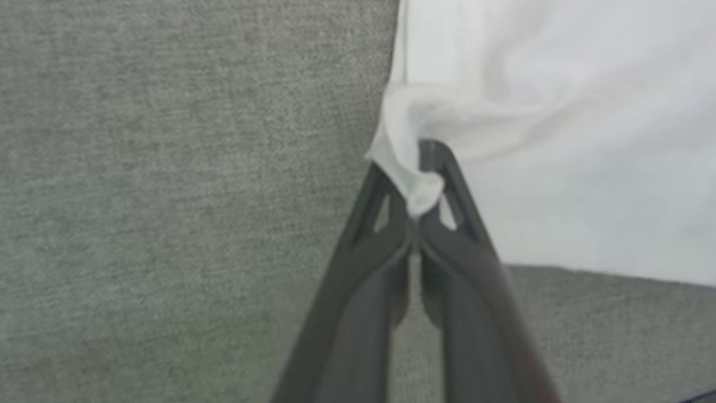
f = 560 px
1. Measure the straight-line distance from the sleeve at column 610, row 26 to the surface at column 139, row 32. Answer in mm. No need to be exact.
101 mm
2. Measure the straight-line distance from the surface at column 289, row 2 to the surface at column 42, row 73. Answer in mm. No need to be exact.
47 mm
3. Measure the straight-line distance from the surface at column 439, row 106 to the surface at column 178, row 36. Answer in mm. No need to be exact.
54 mm
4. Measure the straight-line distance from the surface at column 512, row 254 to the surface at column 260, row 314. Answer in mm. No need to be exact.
59 mm
